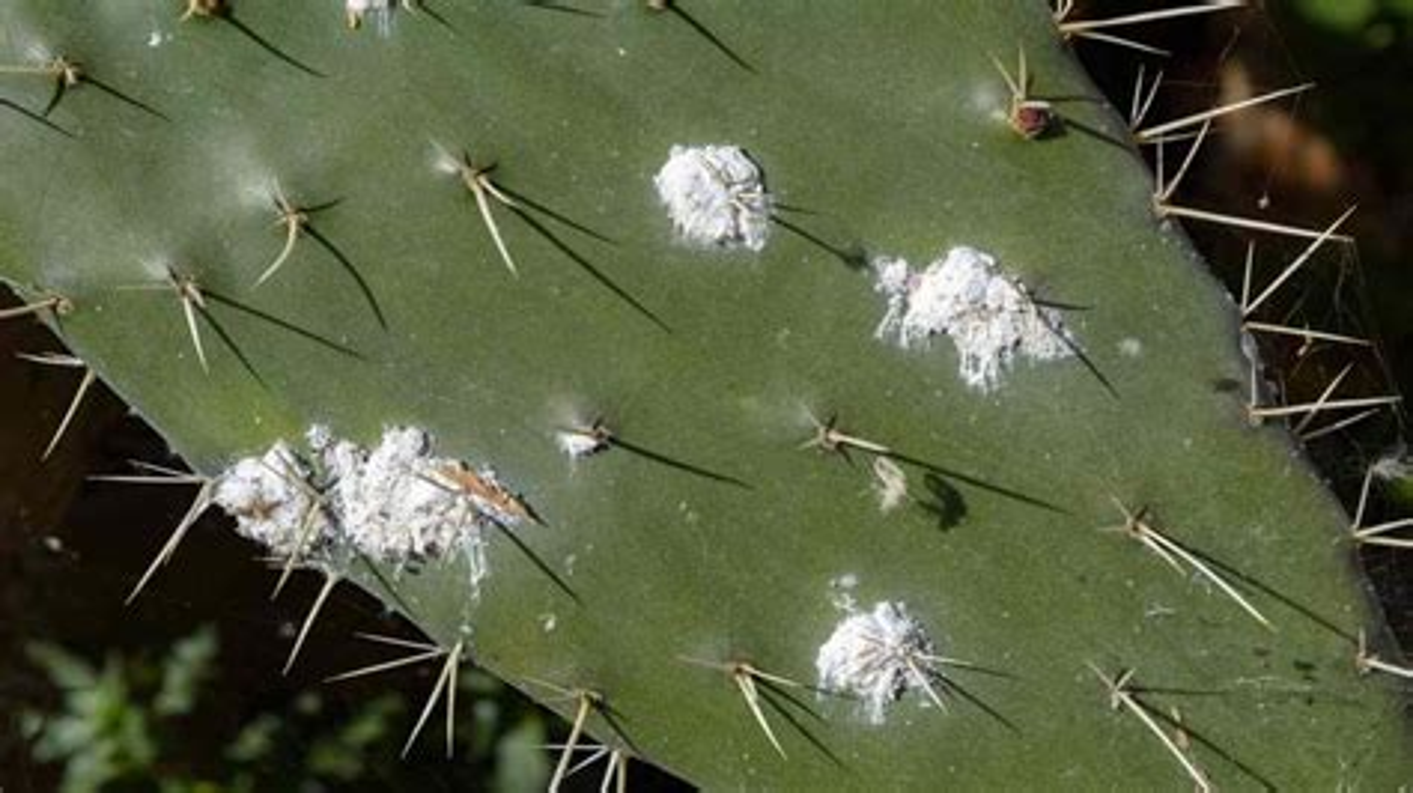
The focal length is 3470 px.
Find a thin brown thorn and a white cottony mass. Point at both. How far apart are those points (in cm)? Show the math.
Thin brown thorn: pixel (1241, 222), depth ~ 43.4 cm
White cottony mass: pixel (970, 314), depth ~ 42.1 cm
Difference across the image ~ 3.7 cm
Depth difference = 43.4 - 42.1 = 1.3 cm
Straight-line distance = sqrt(difference across the image**2 + depth difference**2) = sqrt(3.7**2 + 1.3**2) = 3.9 cm
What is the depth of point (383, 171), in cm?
42.4
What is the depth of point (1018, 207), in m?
0.420
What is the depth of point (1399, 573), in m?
0.483
